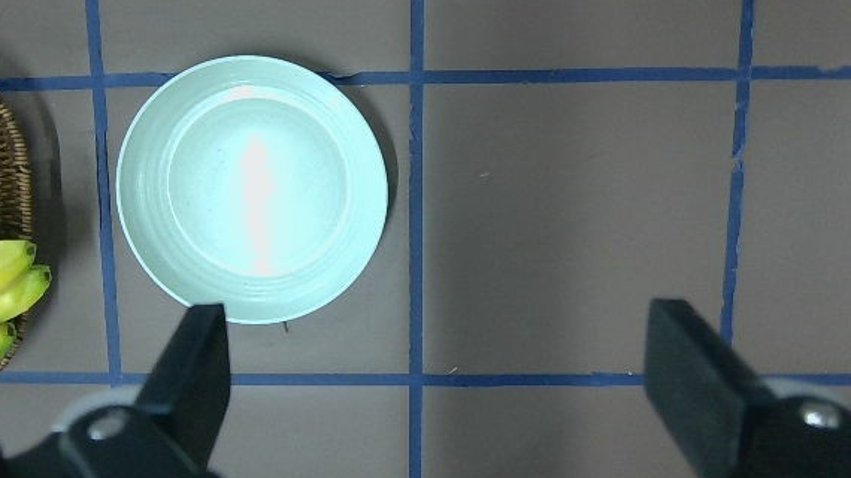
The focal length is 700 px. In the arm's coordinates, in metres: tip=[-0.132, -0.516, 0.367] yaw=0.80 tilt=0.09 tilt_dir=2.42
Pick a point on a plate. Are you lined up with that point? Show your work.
Plate: at (251, 172)
Spot straight below the gripper: (414, 143)
Error right in the image ≈ -0.122 m
Error up in the image ≈ -0.019 m
Image right, in the arm's axes = (cos(yaw), sin(yaw)) = (cos(0.80), sin(0.80)) = (0.697, 0.717)
Image up, in the arm's axes = (-sin(yaw), cos(yaw)) = (-0.717, 0.697)
Move = error right × image right + error up × image up = -0.122 × (0.697, 0.717) + (-0.019) × (-0.717, 0.697) = (-0.071, -0.101) m
New position = tip + move = (-0.132, -0.516) + (-0.071, -0.101) = (-0.203, -0.617) m
Distance to move = √((-0.071)² + (-0.101)²) = 0.123 m
Lined up (within 0.02 m)? 0.123 ≥ 0.02, so no
